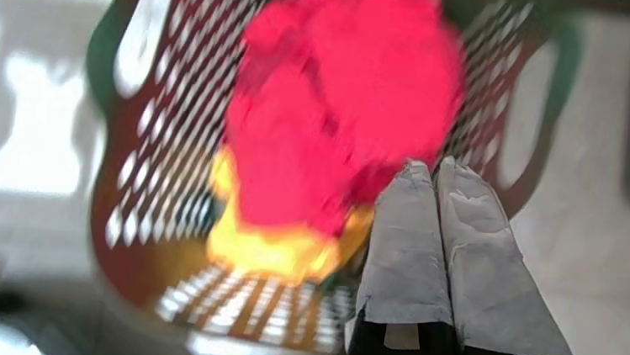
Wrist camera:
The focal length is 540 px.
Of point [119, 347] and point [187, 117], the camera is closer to point [187, 117].
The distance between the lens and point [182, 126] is 483 millimeters.
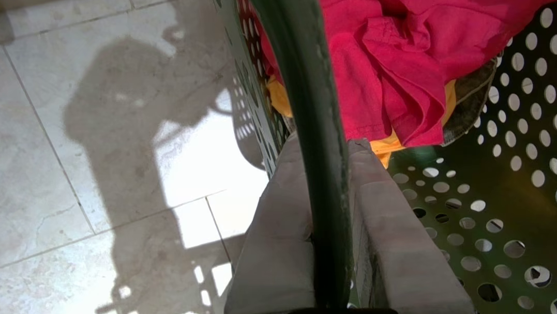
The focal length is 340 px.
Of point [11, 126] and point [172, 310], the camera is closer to point [11, 126].
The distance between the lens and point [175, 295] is 682 millimeters.
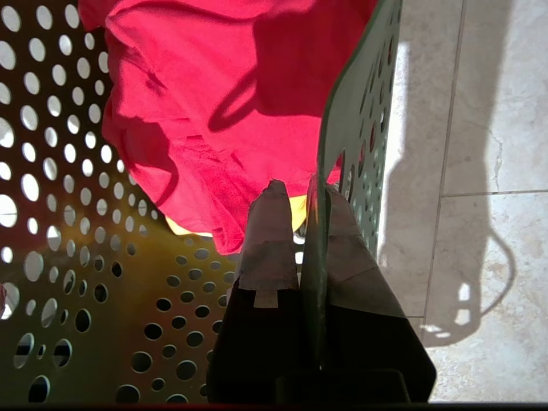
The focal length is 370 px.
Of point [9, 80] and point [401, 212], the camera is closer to point [9, 80].
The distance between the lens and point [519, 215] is 441 millimeters.
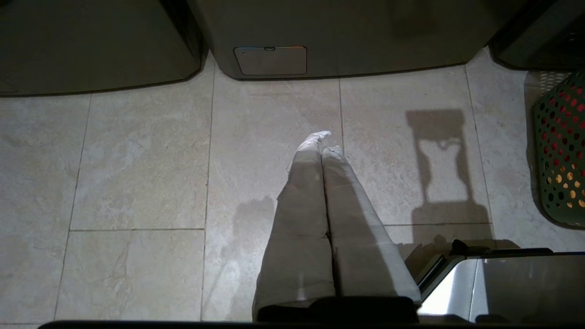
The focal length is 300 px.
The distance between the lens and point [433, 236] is 689 millimeters.
